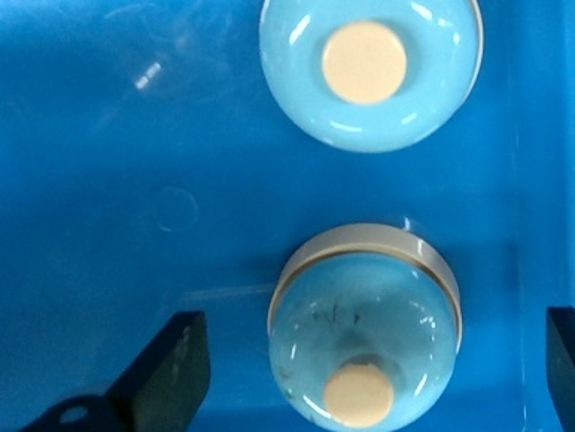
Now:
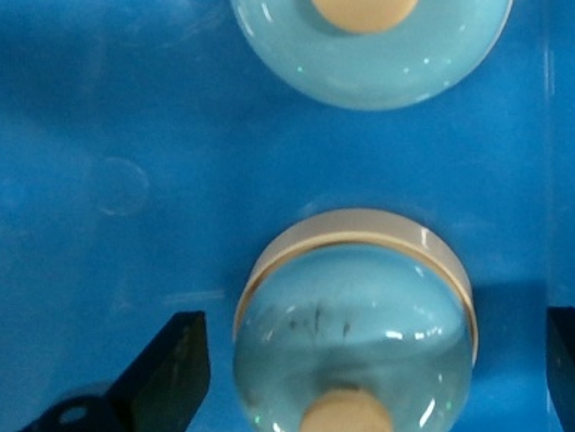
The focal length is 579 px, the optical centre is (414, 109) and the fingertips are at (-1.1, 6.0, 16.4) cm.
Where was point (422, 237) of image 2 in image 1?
[418, 247]
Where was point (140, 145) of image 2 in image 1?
[191, 176]
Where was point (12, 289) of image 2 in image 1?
[81, 288]
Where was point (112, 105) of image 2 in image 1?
[167, 146]
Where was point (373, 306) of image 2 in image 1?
[377, 301]
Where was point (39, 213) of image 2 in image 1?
[110, 231]
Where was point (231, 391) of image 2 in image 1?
[267, 369]
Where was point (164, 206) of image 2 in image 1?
[211, 222]
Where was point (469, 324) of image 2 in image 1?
[455, 313]
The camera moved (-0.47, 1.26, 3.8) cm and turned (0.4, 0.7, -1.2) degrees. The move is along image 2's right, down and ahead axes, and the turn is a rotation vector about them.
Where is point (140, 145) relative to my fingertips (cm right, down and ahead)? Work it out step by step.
In image 1: (191, 176)
Lens distortion: small
Corrected for the turn = (191, 176) rotated by (-0.4, -0.7, 1.2) degrees = (181, 176)
Disparity in x = 181 − 140 = 41 px
Pixels from centre = 181 − 414 = -233 px
Depth = (focal length × move right − pixels from centre × move ahead) / disparity = (579 × (-0.47) − (-233) × 3.8) / 41 = (-272.13 − (-885.4)) / 41 = 613.27 / 41 = 15.0 cm
Right of the camera = (x − centre x) × depth / focal length = (140 − 414) × 15.0 / 579 = -7.1 cm
Down from the camera = (y − centre y) × depth / focal length = (145 − 109) × 15.0 / 579 = 0.9 cm
From the fingertips = (right, down, depth) − fingertips = (-7.1, 0.9, 15.0) − (-1.1, 6.0, 16.4) = (-6.0, -5.1, -1.4) cm
Between the fingers? no
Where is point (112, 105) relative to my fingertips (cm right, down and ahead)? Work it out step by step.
In image 1: (167, 146)
Lens distortion: small
Corrected for the turn = (167, 146) rotated by (-0.4, -0.7, 1.2) degrees = (158, 145)
Disparity in x = 158 − 112 = 46 px
Pixels from centre = 158 − 414 = -256 px
Depth = (focal length × move right − pixels from centre × move ahead) / disparity = (579 × (-0.47) − (-256) × 3.8) / 46 = (-272.13 − (-972.8)) / 46 = 700.67 / 46 = 15.2 cm
Right of the camera = (x − centre x) × depth / focal length = (112 − 414) × 15.2 / 579 = -7.9 cm
Down from the camera = (y − centre y) × depth / focal length = (105 − 109) × 15.2 / 579 = -0.1 cm
From the fingertips = (right, down, depth) − fingertips = (-7.9, -0.1, 15.2) − (-1.1, 6.0, 16.4) = (-6.8, -6.1, -1.2) cm
Between the fingers? no
